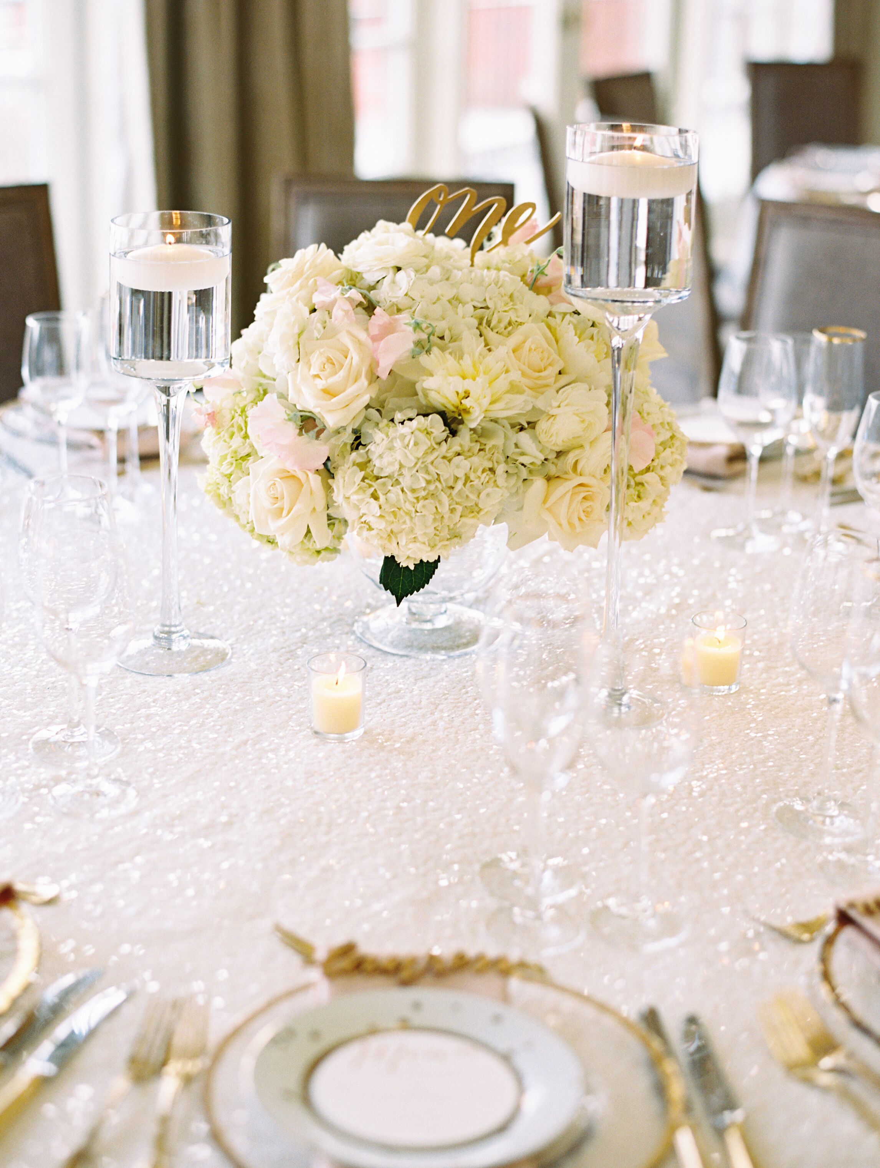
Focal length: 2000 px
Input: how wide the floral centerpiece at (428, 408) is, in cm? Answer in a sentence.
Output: Edge to edge, the floral centerpiece at (428, 408) spans 33 cm.
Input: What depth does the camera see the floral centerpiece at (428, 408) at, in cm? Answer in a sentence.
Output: The depth of the floral centerpiece at (428, 408) is 141 cm.
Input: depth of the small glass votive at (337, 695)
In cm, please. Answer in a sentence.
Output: The small glass votive at (337, 695) lies at roughly 138 cm from the camera.
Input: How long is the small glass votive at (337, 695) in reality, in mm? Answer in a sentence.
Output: The estimate for the length of the small glass votive at (337, 695) is 61 mm.
